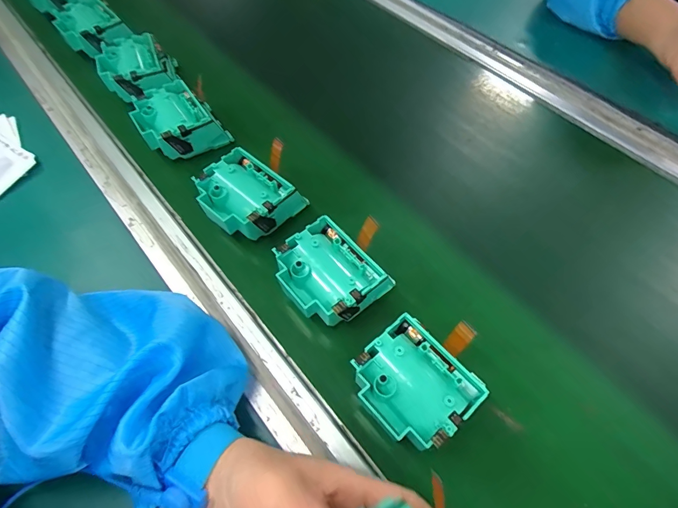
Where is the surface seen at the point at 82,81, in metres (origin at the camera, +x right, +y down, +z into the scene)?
(-0.395, -0.266, 0.615)

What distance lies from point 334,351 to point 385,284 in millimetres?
68

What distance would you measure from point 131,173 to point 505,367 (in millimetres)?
396

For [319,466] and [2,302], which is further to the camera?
[2,302]

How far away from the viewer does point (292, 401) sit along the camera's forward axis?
28.6 cm

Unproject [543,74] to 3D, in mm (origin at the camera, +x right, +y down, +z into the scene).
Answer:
(243, -214, 475)

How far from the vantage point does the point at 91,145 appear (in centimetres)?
42.6

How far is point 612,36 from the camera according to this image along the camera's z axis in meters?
0.507

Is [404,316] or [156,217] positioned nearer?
[404,316]

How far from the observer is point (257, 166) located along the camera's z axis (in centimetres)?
36.7

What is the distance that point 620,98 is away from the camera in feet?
1.637

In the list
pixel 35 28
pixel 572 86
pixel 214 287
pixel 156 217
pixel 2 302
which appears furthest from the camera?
pixel 35 28

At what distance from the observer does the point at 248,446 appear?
22.5 cm

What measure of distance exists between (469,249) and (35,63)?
3.541 ft

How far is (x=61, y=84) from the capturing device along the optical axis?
0.535 meters

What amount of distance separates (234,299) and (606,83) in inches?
20.92

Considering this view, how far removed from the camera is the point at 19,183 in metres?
0.409

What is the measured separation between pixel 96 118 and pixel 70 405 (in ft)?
1.278

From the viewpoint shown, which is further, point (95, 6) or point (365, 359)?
point (95, 6)

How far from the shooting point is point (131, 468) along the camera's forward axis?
0.684 ft

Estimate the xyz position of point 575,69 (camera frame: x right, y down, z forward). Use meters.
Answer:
(0.316, -0.246, 0.532)

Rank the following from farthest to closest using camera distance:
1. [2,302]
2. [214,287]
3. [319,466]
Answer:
[214,287] > [2,302] > [319,466]

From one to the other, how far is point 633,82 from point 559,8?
5.19 inches
